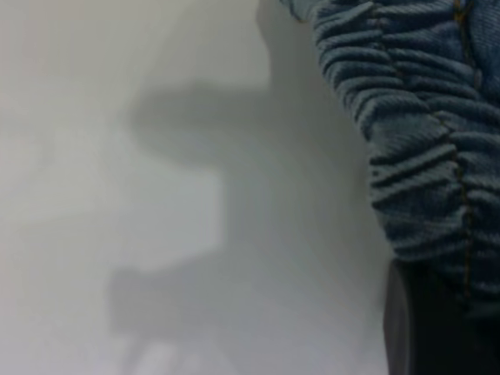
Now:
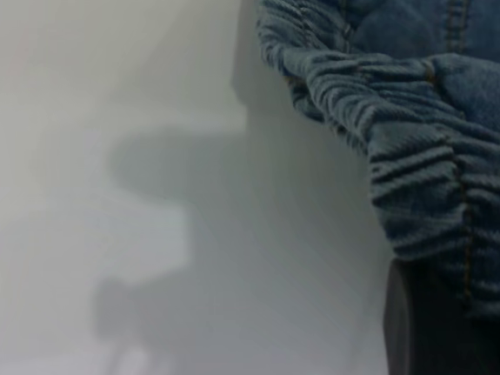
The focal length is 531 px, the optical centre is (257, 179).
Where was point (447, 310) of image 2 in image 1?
on the gripper
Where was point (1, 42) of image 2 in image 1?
out of view
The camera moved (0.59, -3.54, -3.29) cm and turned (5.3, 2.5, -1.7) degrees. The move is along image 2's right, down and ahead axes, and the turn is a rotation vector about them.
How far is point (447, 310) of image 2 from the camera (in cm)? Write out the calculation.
In image 1: it moves with the camera, so can't triangulate
Depth: about 10.3 cm
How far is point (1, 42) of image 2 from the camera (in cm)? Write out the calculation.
In image 1: out of view, so can't triangulate
Depth: about 24.8 cm
